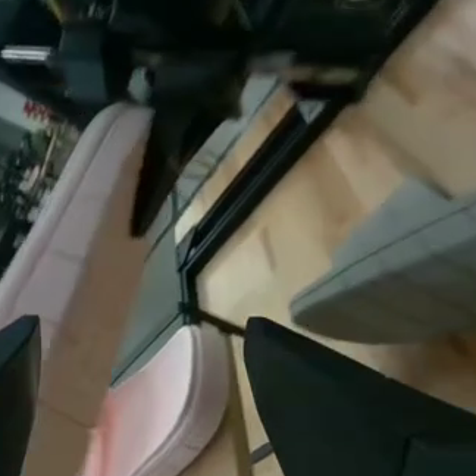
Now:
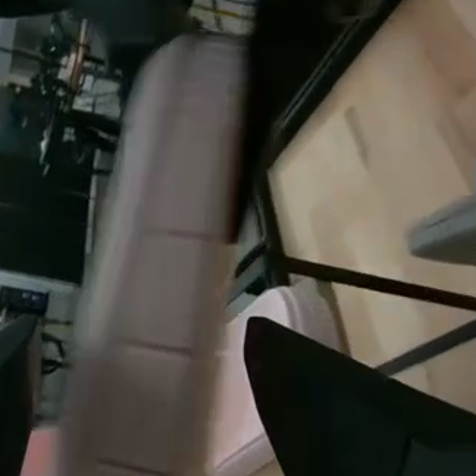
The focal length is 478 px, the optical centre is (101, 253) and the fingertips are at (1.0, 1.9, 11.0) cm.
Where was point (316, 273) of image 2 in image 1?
[221, 326]
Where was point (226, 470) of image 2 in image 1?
out of view
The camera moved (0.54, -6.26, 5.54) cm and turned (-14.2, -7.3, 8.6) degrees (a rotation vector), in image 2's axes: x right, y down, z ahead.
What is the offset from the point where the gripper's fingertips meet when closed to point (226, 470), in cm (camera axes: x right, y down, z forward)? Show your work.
Same point in image 1: out of view, so can't triangulate
Estimated depth ≈ 30.8 cm
Right of the camera ≈ 8.2 cm
Down from the camera ≈ 14.2 cm
From the fingertips = (right, down, depth) - fingertips = (8.2, 14.2, 30.8) - (1.0, 1.9, 11.0) = (7.2, 12.3, 19.8) cm
Between the fingers? no
